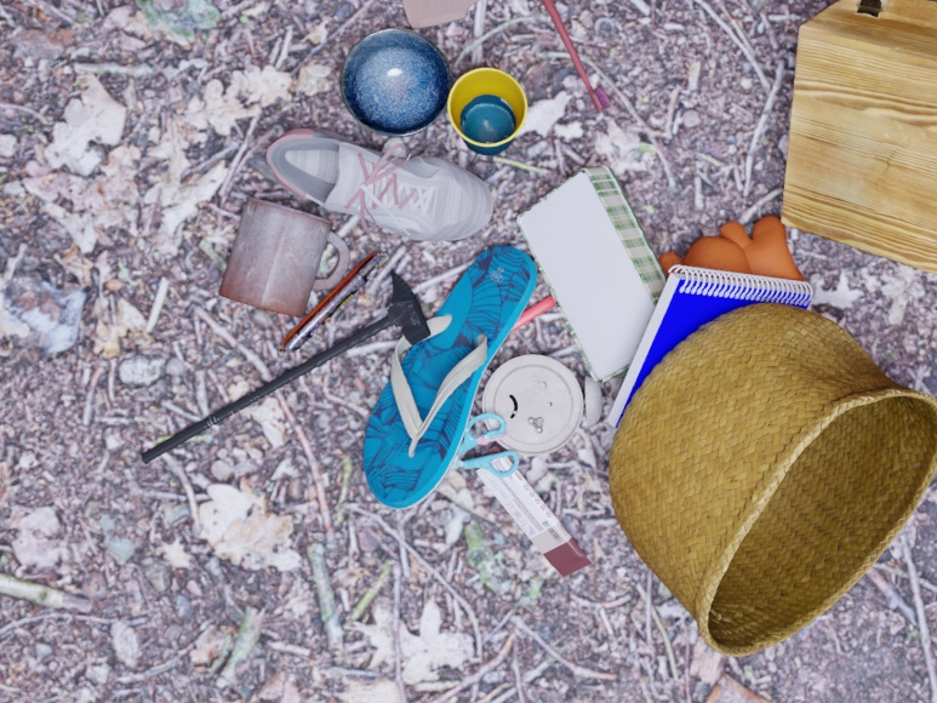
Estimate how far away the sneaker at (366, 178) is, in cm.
111.5
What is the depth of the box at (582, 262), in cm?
114.7
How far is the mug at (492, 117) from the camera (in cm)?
114.7
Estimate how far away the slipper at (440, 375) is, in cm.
113.7
